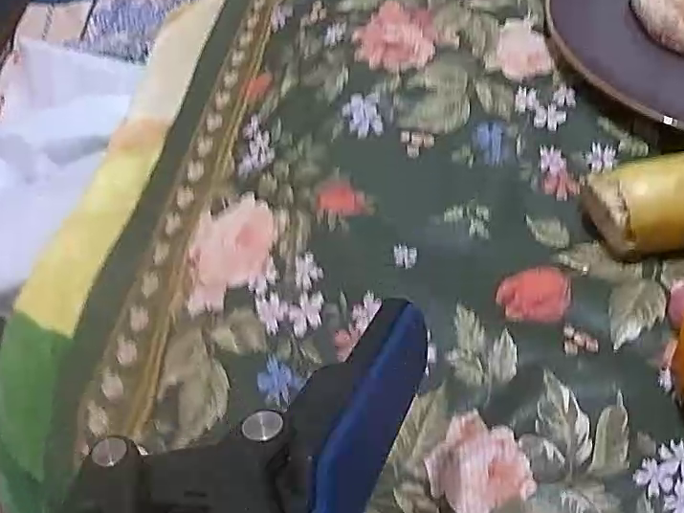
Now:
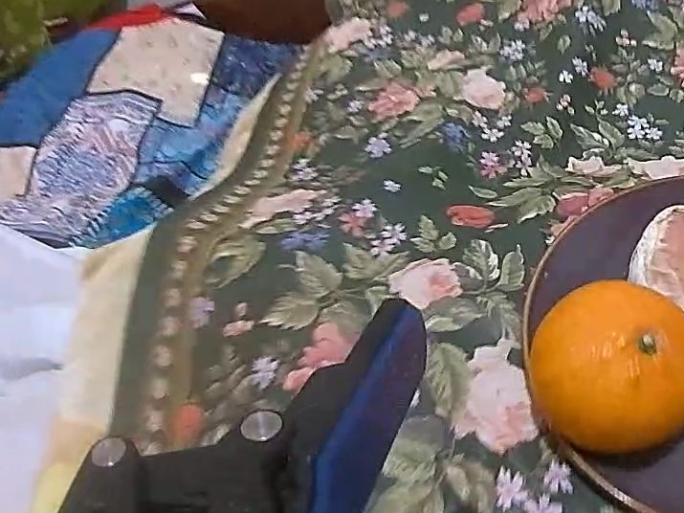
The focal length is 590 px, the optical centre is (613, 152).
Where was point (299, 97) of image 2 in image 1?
out of view
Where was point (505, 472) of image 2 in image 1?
[521, 86]
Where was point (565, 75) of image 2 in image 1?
out of view
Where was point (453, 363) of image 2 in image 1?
[488, 25]
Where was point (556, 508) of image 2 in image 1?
[559, 112]
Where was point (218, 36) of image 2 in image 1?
out of view
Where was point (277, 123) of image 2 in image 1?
out of view
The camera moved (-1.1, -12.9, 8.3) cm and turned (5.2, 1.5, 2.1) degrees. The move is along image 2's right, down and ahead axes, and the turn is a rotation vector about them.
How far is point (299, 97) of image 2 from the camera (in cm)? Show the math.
Match in image 1: out of view, so can't triangulate
Estimated depth: about 47.0 cm
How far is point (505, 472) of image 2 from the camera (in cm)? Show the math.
Match in image 1: (521, 86)
Lens distortion: too large to triangulate
Estimated depth: about 20.3 cm
